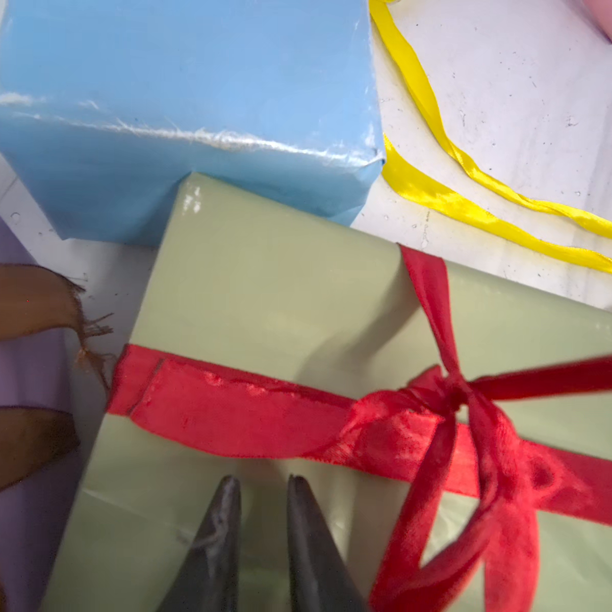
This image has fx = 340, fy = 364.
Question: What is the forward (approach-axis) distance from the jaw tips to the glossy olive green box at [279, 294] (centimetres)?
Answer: 4 centimetres from the fingertips.

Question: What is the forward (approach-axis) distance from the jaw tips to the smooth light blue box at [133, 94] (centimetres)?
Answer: That'd be 6 centimetres.

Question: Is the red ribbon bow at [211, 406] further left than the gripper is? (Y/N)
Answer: Y

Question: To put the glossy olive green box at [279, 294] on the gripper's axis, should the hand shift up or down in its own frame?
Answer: Go up.

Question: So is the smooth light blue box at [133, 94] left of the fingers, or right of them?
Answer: Pretty sure it's left.

